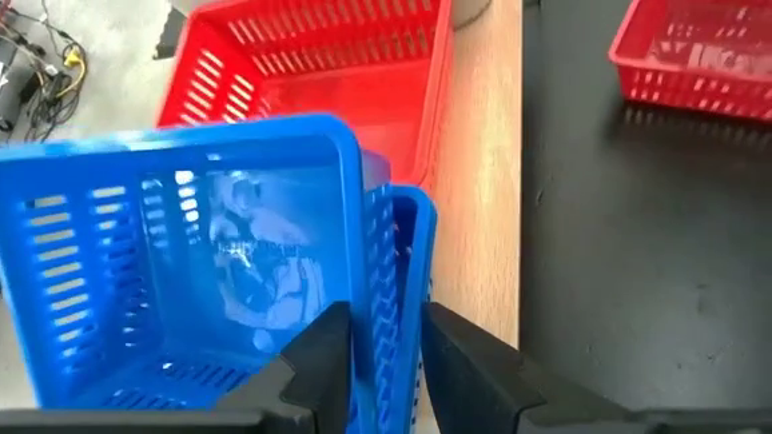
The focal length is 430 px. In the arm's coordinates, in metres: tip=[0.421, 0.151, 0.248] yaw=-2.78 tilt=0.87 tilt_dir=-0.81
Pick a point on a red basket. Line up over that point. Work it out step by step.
Red basket: at (689, 54)
Where the gripper would land: (388, 319)
Offset right in the picture ≈ 0.165 m
Offset up in the picture ≈ 0.227 m
Picture right, in the arm's axes = (cos(yaw), sin(yaw)) = (cos(-2.78), sin(-2.78)) = (-0.935, -0.354)
Picture up, in the arm's axes = (-sin(yaw), cos(yaw)) = (0.354, -0.935)
Move = offset right · picture right + offset up · picture up = 0.165 · (-0.935, -0.354) + 0.227 · (0.354, -0.935) = (-0.074, -0.271) m
Target = tip + move = (0.421, 0.151) + (-0.074, -0.271) = (0.347, -0.120) m
Length of the move = √((-0.074)² + (-0.271)²) = 0.281 m
Lined up already (within 0.02 m)? 0.281 ≥ 0.02, so no
